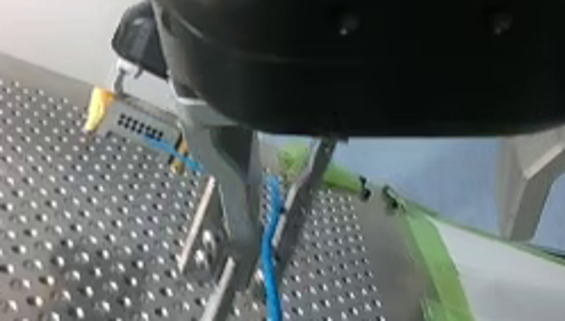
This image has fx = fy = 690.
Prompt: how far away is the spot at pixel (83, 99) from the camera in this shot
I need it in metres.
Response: 0.621m

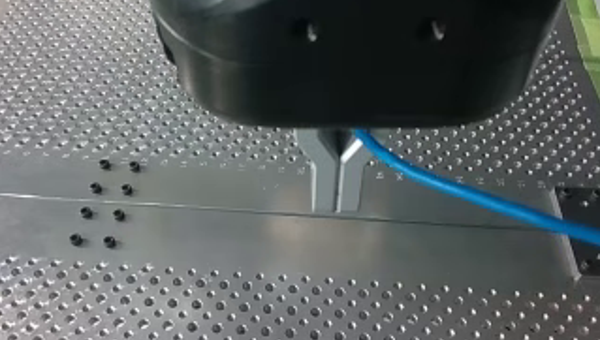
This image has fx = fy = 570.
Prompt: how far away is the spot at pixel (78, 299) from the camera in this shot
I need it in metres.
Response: 0.481m

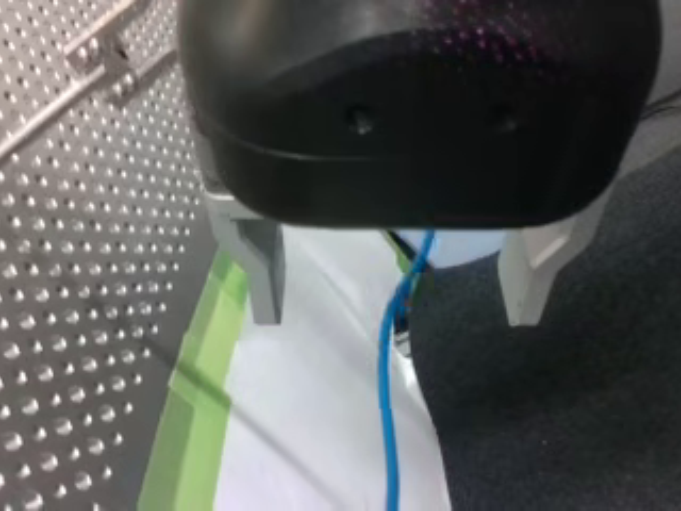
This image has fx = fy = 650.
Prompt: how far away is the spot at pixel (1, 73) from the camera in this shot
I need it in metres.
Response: 0.395m

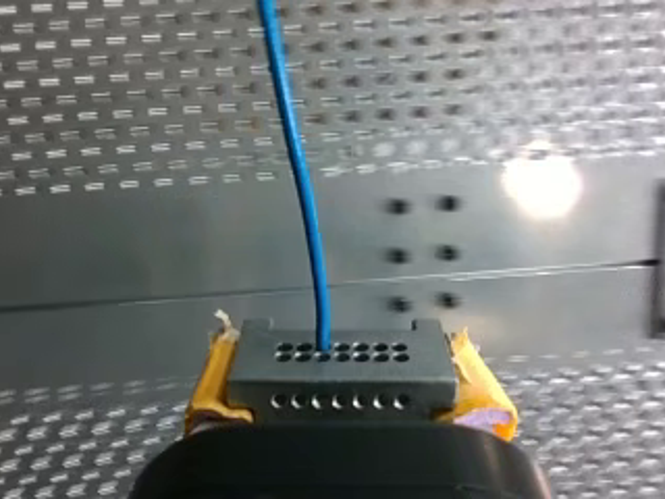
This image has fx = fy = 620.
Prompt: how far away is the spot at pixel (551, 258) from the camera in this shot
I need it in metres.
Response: 0.385m

